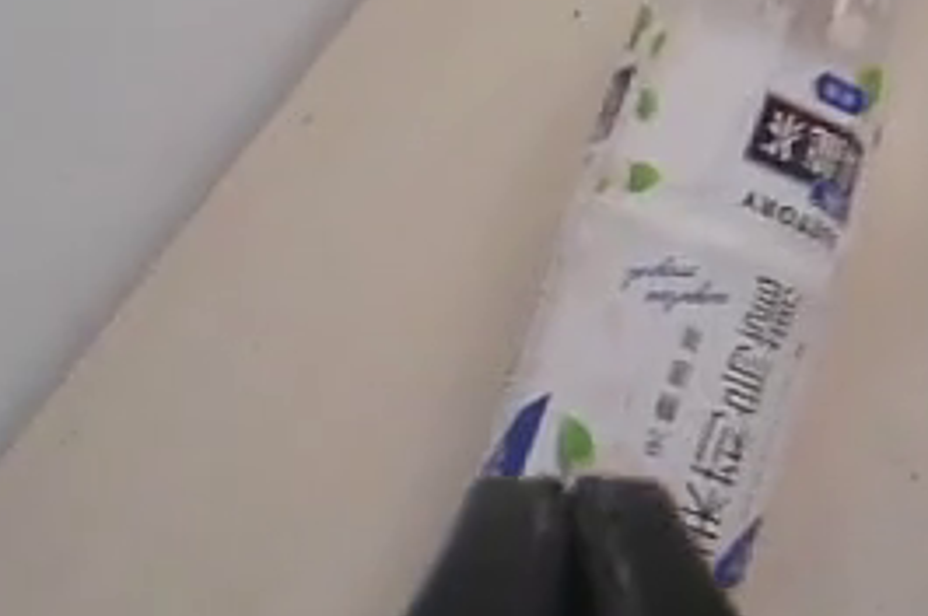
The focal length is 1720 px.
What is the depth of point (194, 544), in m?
0.474
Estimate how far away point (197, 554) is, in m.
0.472
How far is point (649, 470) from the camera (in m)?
0.359
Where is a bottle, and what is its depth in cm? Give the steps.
Pixel: (733, 145)
Opposite edges: (593, 143), (850, 223)
Size in pixels = sqrt((850 - 593)**2 + (223 - 143)**2) = 269 px
Physical size ~ 6.0 cm
Depth = focal length * physical size / size in pixels = 1720 * 6.0 / 269 = 38.4 cm
